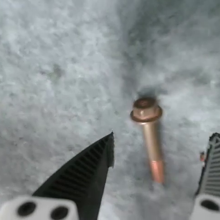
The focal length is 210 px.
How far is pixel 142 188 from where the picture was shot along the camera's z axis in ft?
0.589

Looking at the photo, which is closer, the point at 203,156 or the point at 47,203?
the point at 47,203

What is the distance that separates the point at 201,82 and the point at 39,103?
4.22 inches

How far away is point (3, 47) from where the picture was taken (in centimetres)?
11.9

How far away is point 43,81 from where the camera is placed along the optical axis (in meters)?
0.129

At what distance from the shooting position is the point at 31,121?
0.142 metres

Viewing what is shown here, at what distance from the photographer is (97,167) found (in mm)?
106

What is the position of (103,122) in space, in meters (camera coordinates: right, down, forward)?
(-0.005, 0.008, 0.145)

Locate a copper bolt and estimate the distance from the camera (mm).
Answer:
[148, 137], 144 mm

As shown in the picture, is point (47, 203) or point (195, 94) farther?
point (195, 94)

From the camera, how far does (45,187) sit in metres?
0.089

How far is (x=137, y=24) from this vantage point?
0.115m

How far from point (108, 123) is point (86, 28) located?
0.208 feet

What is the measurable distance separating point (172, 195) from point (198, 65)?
0.394ft

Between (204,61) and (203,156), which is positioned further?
(203,156)

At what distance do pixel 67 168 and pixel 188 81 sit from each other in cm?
9.1

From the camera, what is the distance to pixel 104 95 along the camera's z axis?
0.442 ft

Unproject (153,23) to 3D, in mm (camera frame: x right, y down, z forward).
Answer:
(25, -49, 115)
